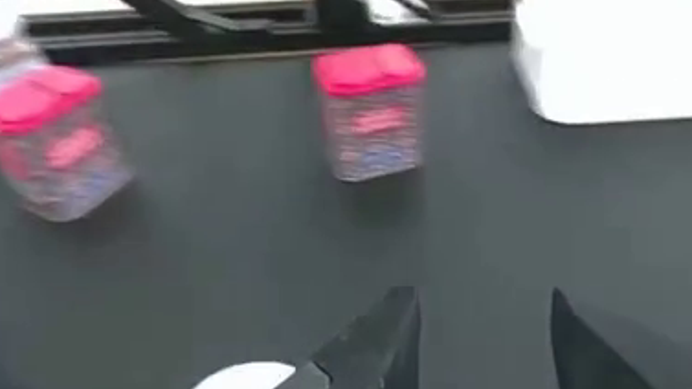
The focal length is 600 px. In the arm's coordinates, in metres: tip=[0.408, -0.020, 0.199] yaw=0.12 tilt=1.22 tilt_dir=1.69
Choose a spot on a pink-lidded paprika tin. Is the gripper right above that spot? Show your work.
Pink-lidded paprika tin: at (368, 77)
Spot straight below the gripper: below the image
Gap right in the image ≈ -0.052 m
Gap up in the image ≈ 0.280 m
Image right, in the arm's axes = (cos(yaw), sin(yaw)) = (cos(0.12), sin(0.12)) = (0.993, 0.120)
Image up, in the arm's axes = (-sin(yaw), cos(yaw)) = (-0.120, 0.993)
Move = gap right · image right + gap up · image up = -0.052 · (0.993, 0.120) + 0.280 · (-0.120, 0.993) = (-0.085, 0.272) m
New position = tip + move = (0.408, -0.020) + (-0.085, 0.272) = (0.323, 0.252) m
Length of the move = √((-0.085)² + 0.272²) = 0.285 m
Lined up (within 0.02 m)? 0.285 ≥ 0.02, so no
